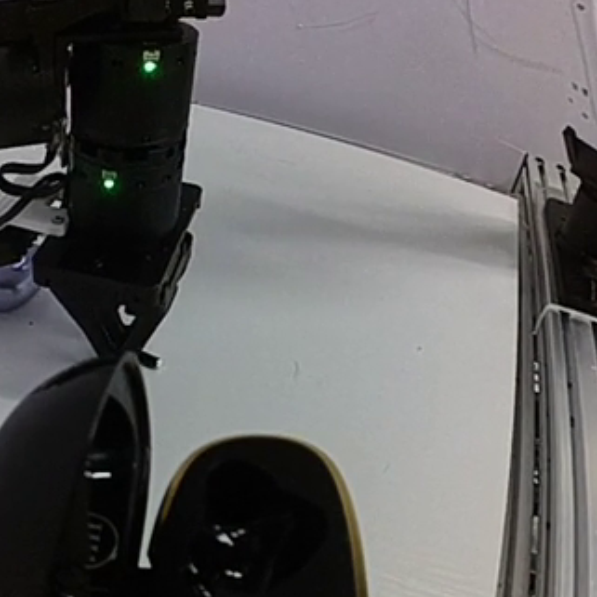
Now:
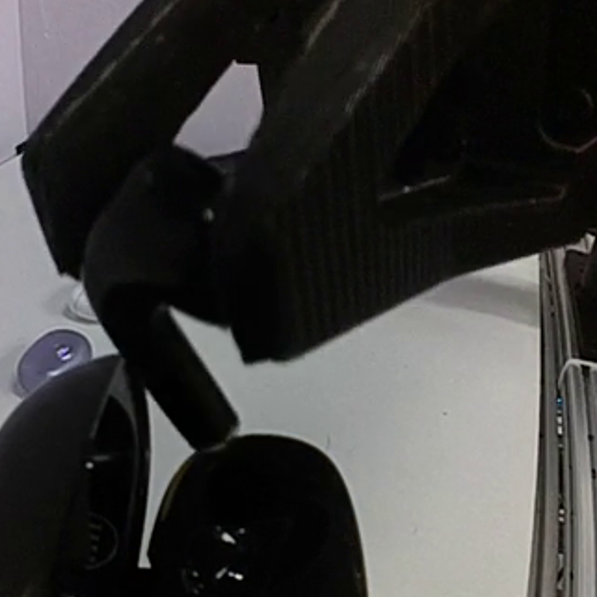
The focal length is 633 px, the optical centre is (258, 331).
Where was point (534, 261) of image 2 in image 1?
[514, 205]
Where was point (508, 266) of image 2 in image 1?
[487, 208]
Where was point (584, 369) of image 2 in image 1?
[564, 315]
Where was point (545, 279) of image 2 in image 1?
[524, 227]
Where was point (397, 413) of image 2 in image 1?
[369, 346]
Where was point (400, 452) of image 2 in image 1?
[372, 386]
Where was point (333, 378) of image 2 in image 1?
[303, 306]
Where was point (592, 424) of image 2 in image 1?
[571, 372]
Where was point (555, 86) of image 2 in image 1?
moved
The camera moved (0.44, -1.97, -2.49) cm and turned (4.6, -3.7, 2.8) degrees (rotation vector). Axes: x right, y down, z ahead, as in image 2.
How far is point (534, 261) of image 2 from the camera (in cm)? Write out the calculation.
Match in image 1: (514, 205)
Lens distortion: too large to triangulate
Estimated depth ≈ 65.9 cm
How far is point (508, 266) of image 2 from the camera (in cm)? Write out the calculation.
Match in image 1: (487, 208)
Lens distortion: too large to triangulate
Estimated depth ≈ 64.7 cm
